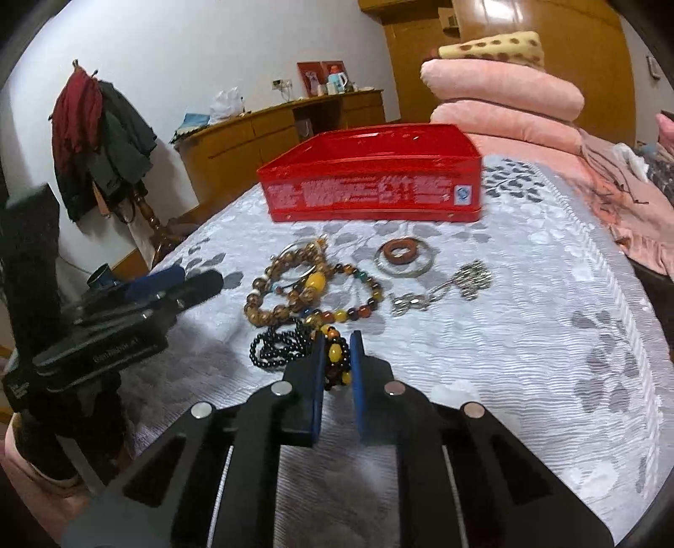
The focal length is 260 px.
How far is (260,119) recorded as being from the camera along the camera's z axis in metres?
1.488

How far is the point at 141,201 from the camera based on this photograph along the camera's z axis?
46.71 inches

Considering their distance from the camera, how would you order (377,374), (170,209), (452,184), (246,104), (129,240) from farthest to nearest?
(246,104), (170,209), (129,240), (452,184), (377,374)

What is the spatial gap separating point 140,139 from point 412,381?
1855mm

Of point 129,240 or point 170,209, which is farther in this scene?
point 170,209

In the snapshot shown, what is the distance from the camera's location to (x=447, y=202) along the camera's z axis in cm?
22.8

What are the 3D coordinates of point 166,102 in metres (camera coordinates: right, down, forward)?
(-1.244, -1.269, 1.246)

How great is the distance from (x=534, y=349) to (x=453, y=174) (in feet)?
0.542

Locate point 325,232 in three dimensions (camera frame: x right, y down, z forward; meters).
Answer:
(-0.013, -0.045, 0.266)

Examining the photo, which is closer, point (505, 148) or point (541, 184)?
point (541, 184)

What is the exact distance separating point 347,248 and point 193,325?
152 millimetres

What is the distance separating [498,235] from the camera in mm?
208

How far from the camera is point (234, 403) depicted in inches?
5.15

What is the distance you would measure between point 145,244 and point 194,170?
0.614 metres

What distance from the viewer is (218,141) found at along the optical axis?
133.9 centimetres

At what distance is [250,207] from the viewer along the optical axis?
37.1 centimetres

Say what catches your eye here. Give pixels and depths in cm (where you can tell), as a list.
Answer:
- bedspread [527,337]: 12.4 cm
- amber bead bracelet [335,358]
- open red tin [375,186]: 24.1 cm

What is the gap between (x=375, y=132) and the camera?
39.9cm
